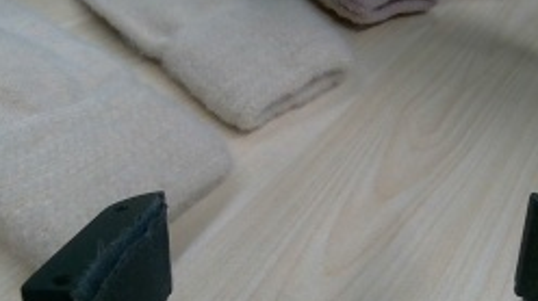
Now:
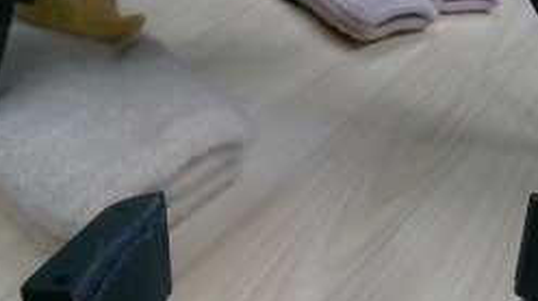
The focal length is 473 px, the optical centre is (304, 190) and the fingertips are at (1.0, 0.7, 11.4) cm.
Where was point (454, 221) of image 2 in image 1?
[463, 215]
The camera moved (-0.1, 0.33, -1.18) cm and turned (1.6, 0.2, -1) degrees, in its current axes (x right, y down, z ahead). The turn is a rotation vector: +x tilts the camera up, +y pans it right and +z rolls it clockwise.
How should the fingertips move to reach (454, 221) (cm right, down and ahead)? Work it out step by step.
Match in image 1: (463, 215)
Lens distortion: small
With the camera's turn undone = (463, 215) rotated by (-1.6, -0.2, 1) degrees = (461, 231)
Disparity in y = 231 - 221 = 10 px
Pixels from centre = 231 - 190 = 41 px
Depth = (focal length * move down - pixels from centre * move ahead) / disparity = (473 * 0.33 - 41 * (-1.18)) / 10 = (156.09 - (-48.38)) / 10 = 204.47 / 10 = 20.4 cm
Right of the camera = (x - centre x) * depth / focal length = (454 - 304) * 20.4 / 473 = 6.5 cm
Down from the camera = (y - centre y) * depth / focal length = (221 - 190) * 20.4 / 473 = 1.3 cm
Offset = (right, down, depth) - fingertips = (6.5, 1.3, 20.4) - (1.0, 0.7, 11.4) = (5.5, 0.6, 9.0) cm
Would closing now pinch that exact spot? no
